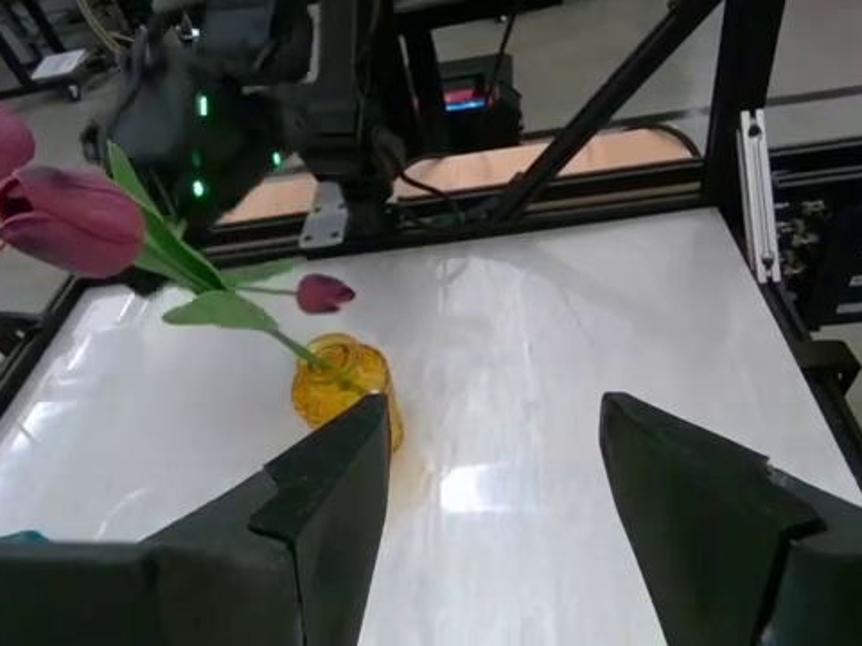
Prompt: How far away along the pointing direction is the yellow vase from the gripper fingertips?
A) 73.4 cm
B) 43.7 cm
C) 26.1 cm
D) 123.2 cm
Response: C) 26.1 cm

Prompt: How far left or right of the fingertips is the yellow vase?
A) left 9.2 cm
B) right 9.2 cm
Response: A) left 9.2 cm

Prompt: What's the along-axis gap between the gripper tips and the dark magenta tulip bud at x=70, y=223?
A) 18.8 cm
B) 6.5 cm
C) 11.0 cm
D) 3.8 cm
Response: C) 11.0 cm

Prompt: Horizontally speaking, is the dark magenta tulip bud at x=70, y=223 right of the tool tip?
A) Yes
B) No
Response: B) No

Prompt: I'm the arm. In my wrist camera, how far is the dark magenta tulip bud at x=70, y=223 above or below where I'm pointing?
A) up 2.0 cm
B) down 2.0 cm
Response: A) up 2.0 cm

